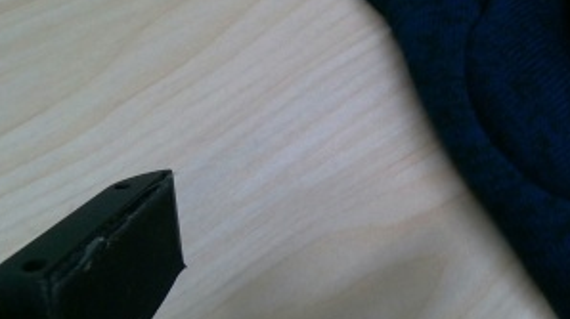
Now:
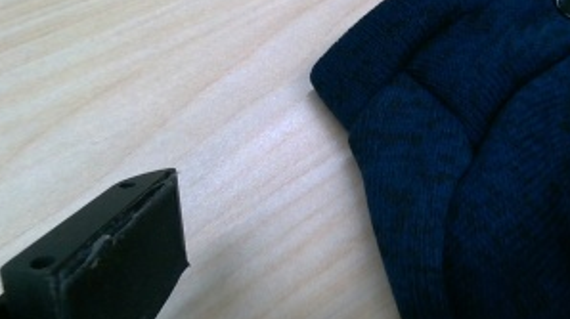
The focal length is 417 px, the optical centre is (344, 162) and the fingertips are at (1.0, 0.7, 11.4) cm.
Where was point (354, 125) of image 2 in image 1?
[390, 0]
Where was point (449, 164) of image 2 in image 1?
[465, 12]
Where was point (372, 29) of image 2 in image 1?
out of view
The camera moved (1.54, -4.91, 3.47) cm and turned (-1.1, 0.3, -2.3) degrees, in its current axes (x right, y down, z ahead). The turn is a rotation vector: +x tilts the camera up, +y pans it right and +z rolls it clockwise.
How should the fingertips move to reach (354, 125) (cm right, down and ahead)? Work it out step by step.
In image 1: (390, 0)
Lens distortion: small
Corrected for the turn = (390, 0) rotated by (1.1, -0.3, 2.3) degrees = (395, -7)
Disparity in y = -7 - 125 = -132 px
Pixels from centre = -7 - 162 = -169 px
Depth = (focal length * move down - pixels from centre * move ahead) / disparity = (417 * (-4.91) - (-169) * 3.47) / (-132) = (-2047.47 - (-586.43)) / (-132) = -1461.04 / (-132) = 11.1 cm
Right of the camera = (x - centre x) * depth / focal length = (354 - 344) * 11.1 / 417 = 0.3 cm
Down from the camera = (y - centre y) * depth / focal length = (125 - 162) * 11.1 / 417 = -1.0 cm
From the fingertips = (right, down, depth) - fingertips = (0.3, -1.0, 11.1) - (1.0, 0.7, 11.4) = (-0.7, -1.7, -0.3) cm
Between the fingers? maybe
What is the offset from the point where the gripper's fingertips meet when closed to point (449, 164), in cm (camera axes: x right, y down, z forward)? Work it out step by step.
In image 1: (465, 12)
Lens distortion: small
Corrected for the turn = (465, 12) rotated by (1.1, -0.3, 2.3) degrees = (470, 8)
Disparity in y = 8 - 164 = -156 px
Pixels from centre = 8 - 162 = -154 px
Depth = (focal length * move down - pixels from centre * move ahead) / disparity = (417 * (-4.91) - (-154) * 3.47) / (-156) = (-2047.47 - (-534.38)) / (-156) = -1513.09 / (-156) = 9.7 cm
Right of the camera = (x - centre x) * depth / focal length = (449 - 344) * 9.7 / 417 = 2.4 cm
Down from the camera = (y - centre y) * depth / focal length = (164 - 162) * 9.7 / 417 = 0.0 cm
From the fingertips = (right, down, depth) - fingertips = (2.4, 0.0, 9.7) - (1.0, 0.7, 11.4) = (1.4, -0.7, -1.7) cm
Between the fingers? maybe
